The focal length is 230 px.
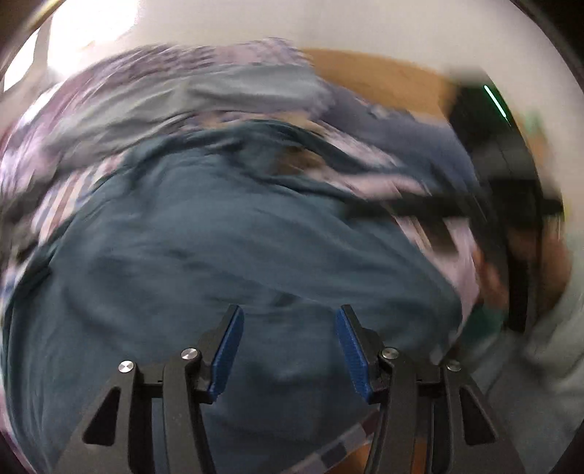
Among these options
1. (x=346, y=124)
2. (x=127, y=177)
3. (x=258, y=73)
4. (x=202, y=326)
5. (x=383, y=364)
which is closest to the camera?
(x=383, y=364)

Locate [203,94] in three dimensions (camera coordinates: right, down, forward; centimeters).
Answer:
(-27.2, -51.4, 55.4)

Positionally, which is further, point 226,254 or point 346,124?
point 346,124

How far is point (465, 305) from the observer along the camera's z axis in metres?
0.254

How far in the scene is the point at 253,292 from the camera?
18.6cm

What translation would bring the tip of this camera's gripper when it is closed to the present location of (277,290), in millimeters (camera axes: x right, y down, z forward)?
(-8, -2, 63)

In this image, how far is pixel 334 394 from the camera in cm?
14.0

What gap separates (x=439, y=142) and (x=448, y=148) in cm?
3.3

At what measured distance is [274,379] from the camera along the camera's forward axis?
5.56 inches

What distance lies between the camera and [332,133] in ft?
2.225

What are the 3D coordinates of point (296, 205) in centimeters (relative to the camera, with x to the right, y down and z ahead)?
(1.2, -6.1, 28.5)

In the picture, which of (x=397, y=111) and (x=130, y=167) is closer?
(x=130, y=167)

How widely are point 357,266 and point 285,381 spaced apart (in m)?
0.137

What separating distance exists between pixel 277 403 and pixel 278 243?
5.98 inches

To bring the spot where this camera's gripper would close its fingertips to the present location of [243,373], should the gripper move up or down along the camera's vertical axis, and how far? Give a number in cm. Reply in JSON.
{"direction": "down", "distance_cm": 5.0}

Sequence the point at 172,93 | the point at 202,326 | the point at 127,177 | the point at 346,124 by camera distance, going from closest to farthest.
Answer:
the point at 202,326 → the point at 127,177 → the point at 172,93 → the point at 346,124

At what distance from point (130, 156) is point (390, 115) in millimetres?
768

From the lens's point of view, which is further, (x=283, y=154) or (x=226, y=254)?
(x=283, y=154)

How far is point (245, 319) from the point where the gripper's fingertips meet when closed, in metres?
0.053

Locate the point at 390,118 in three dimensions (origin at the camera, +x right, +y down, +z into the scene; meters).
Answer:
(0.345, -0.452, 0.599)

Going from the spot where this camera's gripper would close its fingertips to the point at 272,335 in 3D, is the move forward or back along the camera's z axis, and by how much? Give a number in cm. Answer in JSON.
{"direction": "forward", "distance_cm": 3.4}

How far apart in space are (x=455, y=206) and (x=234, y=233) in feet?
0.649

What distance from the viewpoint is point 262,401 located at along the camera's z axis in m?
0.129

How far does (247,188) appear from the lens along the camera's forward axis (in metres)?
0.327

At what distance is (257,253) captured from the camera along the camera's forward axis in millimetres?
216

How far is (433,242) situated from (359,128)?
1.947ft

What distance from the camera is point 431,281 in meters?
0.223
